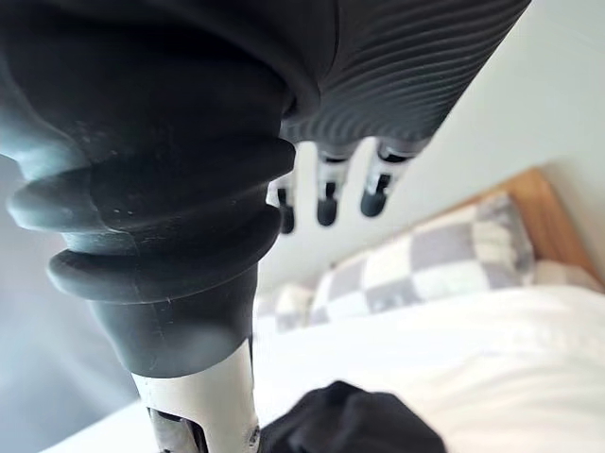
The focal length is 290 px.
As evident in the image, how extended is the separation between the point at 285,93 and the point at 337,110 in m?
0.03

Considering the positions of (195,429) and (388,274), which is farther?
(388,274)

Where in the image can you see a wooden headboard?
[547,207]

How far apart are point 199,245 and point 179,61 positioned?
1.34 inches

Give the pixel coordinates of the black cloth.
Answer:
(351, 421)

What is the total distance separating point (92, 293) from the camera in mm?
61

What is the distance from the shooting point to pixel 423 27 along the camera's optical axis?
6.4cm

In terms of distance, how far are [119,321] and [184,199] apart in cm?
3.7

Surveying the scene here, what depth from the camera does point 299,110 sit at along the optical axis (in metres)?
0.07

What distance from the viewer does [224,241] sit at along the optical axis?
2.52 inches

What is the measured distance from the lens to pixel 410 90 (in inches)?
3.20

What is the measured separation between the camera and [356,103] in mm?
86

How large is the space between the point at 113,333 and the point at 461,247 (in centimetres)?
67.8

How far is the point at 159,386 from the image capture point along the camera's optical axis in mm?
78

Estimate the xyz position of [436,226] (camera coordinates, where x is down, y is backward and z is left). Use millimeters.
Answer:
(-30, -680, -332)

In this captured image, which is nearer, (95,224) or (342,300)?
(95,224)

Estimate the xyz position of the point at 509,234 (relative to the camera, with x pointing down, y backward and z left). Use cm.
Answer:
(-0.9, -59.9, -44.4)

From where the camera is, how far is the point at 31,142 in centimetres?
4.7

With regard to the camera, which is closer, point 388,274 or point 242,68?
point 242,68
